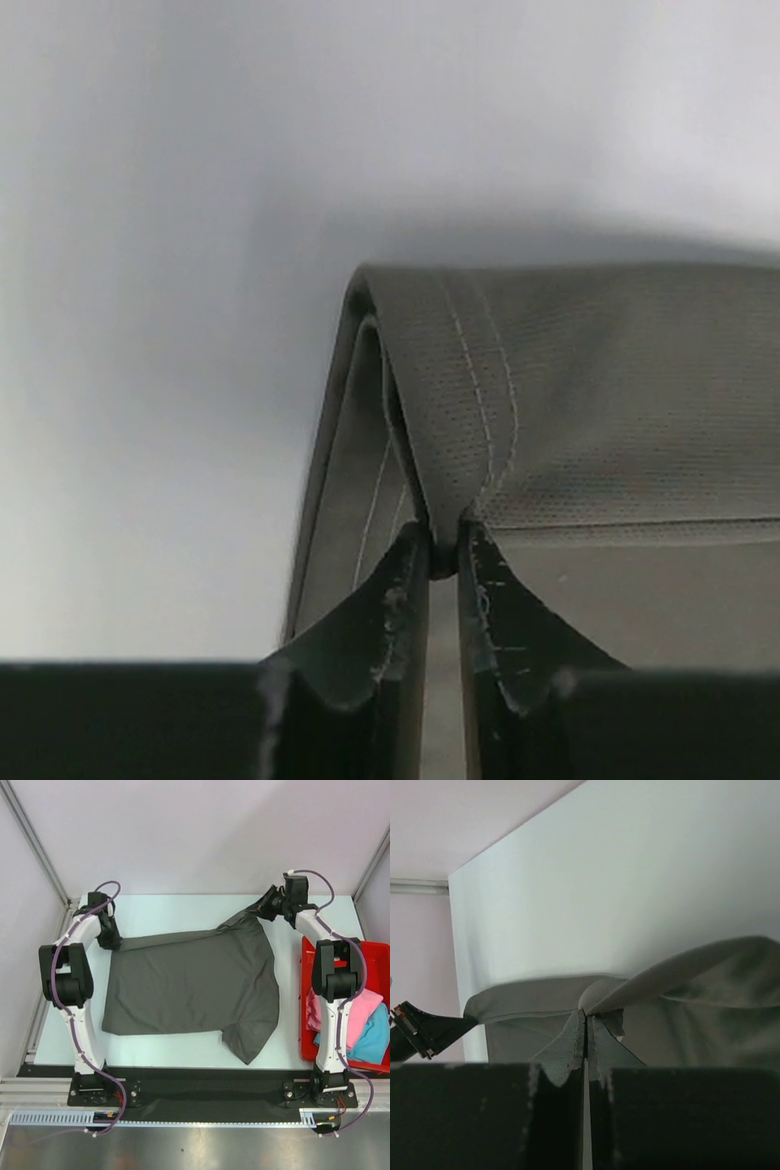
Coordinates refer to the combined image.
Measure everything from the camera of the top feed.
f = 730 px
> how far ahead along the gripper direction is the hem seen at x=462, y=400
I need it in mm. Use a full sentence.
The forward offset of the hem seen at x=462, y=400 from the gripper's fingertips along the gripper's axis is 13 millimetres.
